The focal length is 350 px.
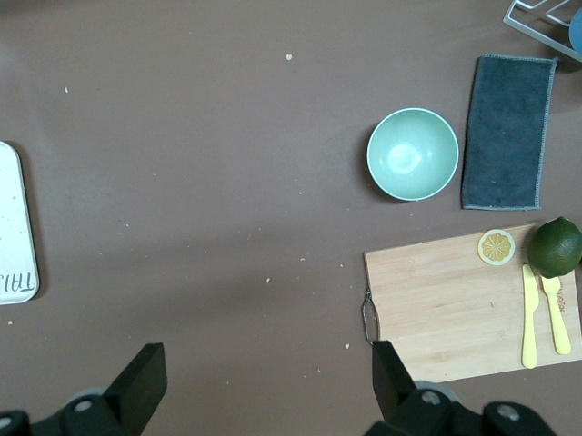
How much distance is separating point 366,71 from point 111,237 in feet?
1.606

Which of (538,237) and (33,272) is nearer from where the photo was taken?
(538,237)

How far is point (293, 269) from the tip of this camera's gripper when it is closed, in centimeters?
41.4

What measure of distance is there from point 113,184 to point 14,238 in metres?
0.185

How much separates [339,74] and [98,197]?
0.435 m

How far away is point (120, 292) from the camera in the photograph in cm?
58.1

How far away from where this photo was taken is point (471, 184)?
559mm

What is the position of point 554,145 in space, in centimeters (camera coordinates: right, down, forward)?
(41.8, -11.8, 55.8)

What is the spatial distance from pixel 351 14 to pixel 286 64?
0.417ft

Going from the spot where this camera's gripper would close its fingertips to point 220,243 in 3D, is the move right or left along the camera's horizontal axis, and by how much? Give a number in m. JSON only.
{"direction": "left", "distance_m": 0.108}

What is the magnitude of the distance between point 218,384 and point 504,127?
0.629 meters

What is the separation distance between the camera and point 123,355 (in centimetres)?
59.0

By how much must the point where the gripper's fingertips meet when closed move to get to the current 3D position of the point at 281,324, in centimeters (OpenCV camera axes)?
(-0.9, 11.6, 42.1)

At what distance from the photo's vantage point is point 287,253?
575 millimetres

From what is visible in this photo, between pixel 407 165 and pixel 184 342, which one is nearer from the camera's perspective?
pixel 407 165

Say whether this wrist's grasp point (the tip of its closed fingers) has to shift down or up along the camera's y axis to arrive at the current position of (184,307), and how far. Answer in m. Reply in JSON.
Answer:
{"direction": "down", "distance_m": 0.087}

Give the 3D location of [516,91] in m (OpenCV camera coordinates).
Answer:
(0.350, -0.201, 0.545)

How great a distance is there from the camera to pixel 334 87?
552mm

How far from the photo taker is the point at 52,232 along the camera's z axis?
22.57 inches

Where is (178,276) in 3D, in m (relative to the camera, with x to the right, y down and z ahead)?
(-0.189, 0.095, 0.578)

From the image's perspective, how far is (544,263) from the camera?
20.28 inches

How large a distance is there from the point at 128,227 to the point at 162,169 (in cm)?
11.1

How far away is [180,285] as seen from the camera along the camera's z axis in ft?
1.902

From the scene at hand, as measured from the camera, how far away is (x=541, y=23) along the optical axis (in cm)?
54.4
